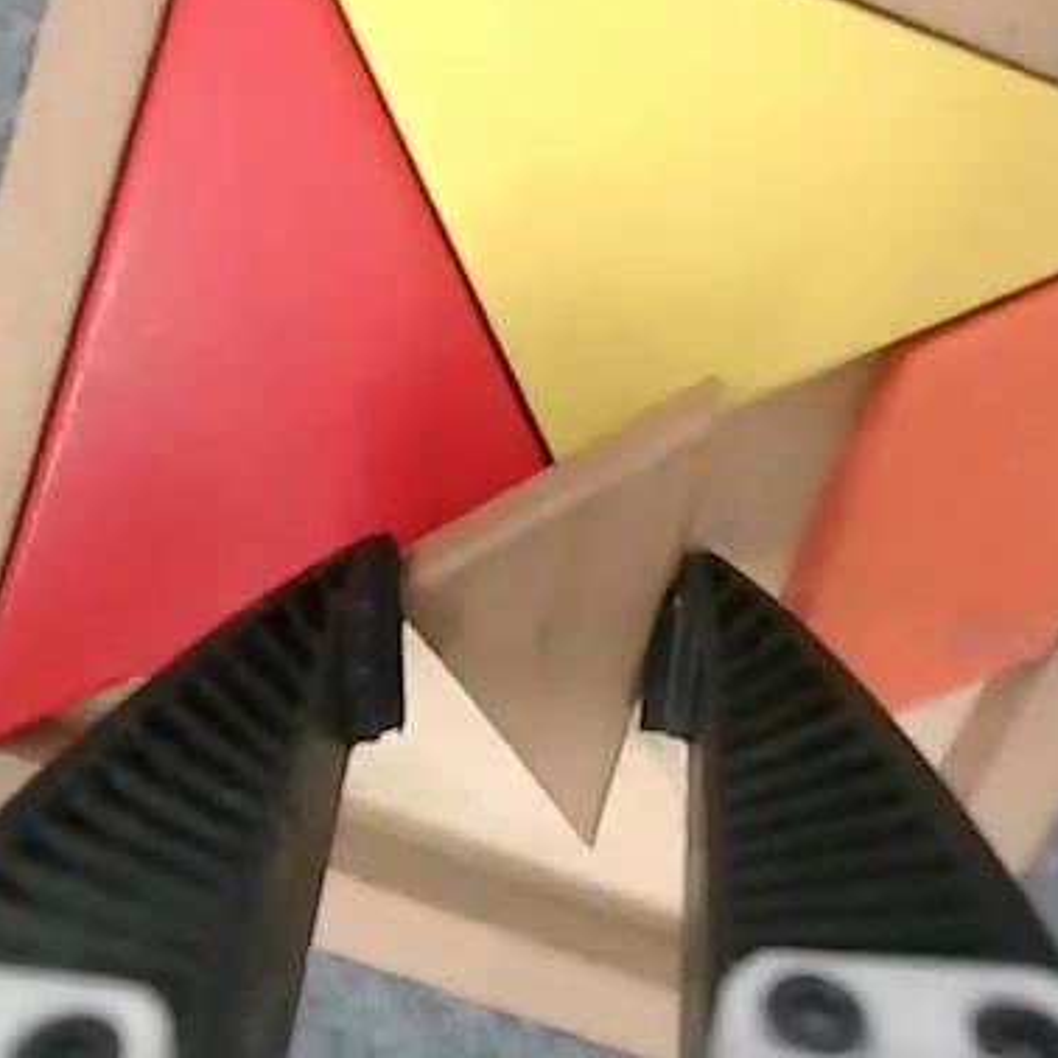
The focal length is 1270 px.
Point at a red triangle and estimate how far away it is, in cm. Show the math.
Position in the image: (278, 331)
Edges: (91, 275), (521, 401)
Size in pixels = √((521 - 91)² + (401 - 275)²) = 448 px
True size ≈ 4.5 cm
Distance = focal length × true size / size in pixels = 1270 × 4.5 / 448 = 12.8 cm
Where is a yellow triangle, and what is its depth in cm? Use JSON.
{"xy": [715, 194], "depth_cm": 11.9}
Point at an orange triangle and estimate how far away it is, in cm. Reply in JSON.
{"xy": [1020, 457], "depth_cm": 12.4}
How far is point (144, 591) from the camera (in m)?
0.140
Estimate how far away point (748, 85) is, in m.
0.115
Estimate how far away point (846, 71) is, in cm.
11.4
